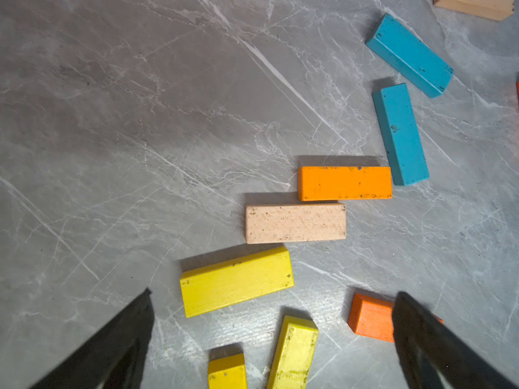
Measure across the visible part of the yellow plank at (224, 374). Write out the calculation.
True span ≈ 2.9 cm
Edges: (208, 376), (245, 372)
Span in pixels = √((245 - 208)² + (376 - 372)²) = 37 px
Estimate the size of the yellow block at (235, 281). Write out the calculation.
True span ≈ 8.7 cm
Edges: (182, 295), (291, 267)
Span in pixels = √((291 - 182)² + (295 - 267)²) = 113 px
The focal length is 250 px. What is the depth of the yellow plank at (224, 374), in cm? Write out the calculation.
Depth = focal length × true span / span in pixels = 250 × 2.9 / 37 = 19.6 cm
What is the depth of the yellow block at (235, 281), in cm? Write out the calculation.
Depth = focal length × true span / span in pixels = 250 × 8.7 / 113 = 19.2 cm
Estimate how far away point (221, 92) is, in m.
0.215
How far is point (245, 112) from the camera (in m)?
0.219
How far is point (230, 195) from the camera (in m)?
0.213
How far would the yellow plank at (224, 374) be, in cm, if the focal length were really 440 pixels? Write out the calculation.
Depth = focal length × true span / span in pixels = 440 × 2.9 / 37 = 34.5 cm
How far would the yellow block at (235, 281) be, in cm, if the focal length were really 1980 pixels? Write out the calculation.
Depth = focal length × true span / span in pixels = 1980 × 8.7 / 113 = 152.4 cm
